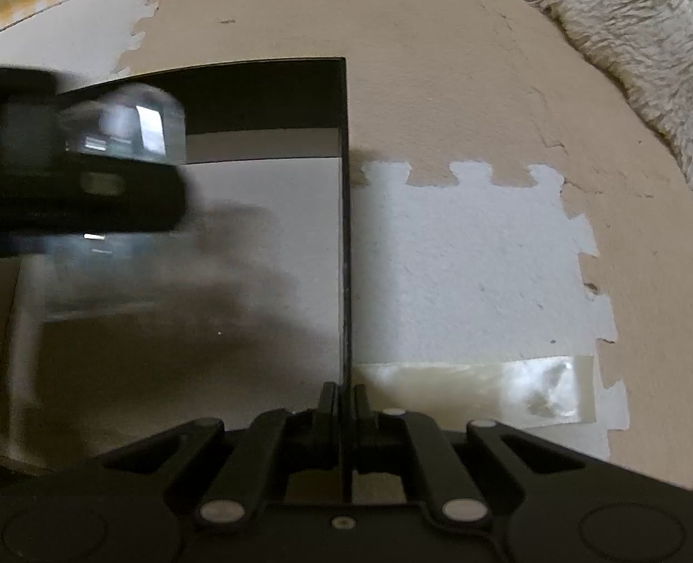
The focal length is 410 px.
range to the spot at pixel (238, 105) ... 6.2 inches
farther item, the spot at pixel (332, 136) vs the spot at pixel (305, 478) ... the spot at pixel (332, 136)
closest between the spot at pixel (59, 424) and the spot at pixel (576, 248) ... the spot at pixel (59, 424)
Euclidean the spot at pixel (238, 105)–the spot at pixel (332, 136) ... 2.0 inches
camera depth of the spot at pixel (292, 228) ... 7.5 inches
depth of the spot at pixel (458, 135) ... 8.6 inches
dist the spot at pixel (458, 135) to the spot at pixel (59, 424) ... 10.4 inches
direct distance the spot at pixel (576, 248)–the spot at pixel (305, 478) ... 6.9 inches
